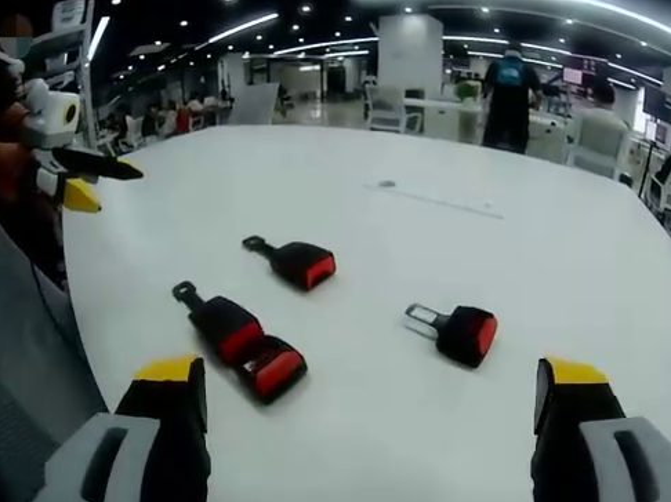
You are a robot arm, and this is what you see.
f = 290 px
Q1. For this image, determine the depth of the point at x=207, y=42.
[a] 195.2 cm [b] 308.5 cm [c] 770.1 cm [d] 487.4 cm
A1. d

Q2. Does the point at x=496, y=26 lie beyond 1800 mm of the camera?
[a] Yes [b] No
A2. a

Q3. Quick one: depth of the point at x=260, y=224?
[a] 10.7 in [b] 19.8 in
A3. b

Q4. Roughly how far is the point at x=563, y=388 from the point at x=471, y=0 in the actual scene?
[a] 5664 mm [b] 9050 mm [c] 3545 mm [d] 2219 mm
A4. a

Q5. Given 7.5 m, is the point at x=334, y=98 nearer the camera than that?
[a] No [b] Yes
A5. b

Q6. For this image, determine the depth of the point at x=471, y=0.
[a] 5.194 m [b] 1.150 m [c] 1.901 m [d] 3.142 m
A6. d

